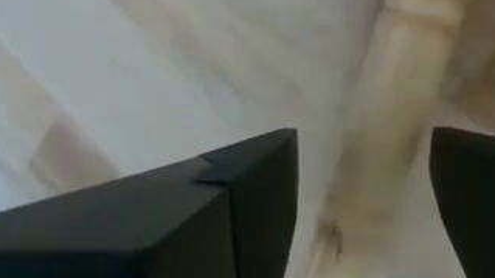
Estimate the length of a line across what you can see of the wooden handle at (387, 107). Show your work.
Actual size ≈ 1.7 cm
Edge pixels: (356, 97), (427, 121)
Size in the image = sqrt((427 - 356)^2 + (121 - 97)^2) = 75 px
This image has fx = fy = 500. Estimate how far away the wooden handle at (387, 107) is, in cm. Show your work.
Depth = focal length * actual size / size in the image = 500 * 1.7 / 75 = 11.3 cm
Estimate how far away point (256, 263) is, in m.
0.074
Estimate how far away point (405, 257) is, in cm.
13.4
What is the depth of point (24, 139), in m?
0.177
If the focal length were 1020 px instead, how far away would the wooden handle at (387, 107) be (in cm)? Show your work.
Depth = focal length * actual size / size in the image = 1020 * 1.7 / 75 = 23.1 cm
